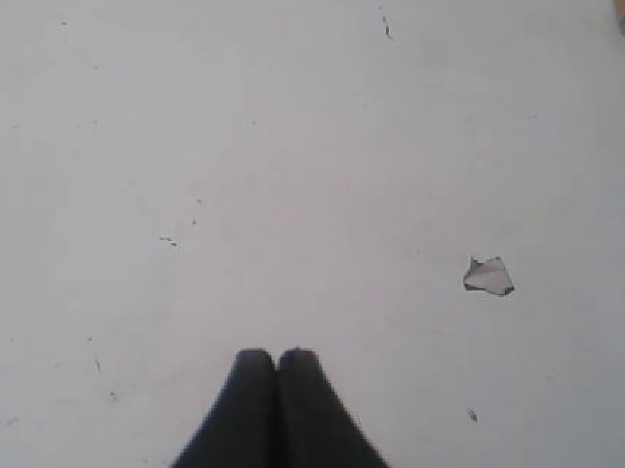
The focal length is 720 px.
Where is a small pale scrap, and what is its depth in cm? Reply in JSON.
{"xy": [488, 275], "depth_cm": 31.3}
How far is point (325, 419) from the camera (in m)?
0.092
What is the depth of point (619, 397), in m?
0.269
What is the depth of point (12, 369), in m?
0.276
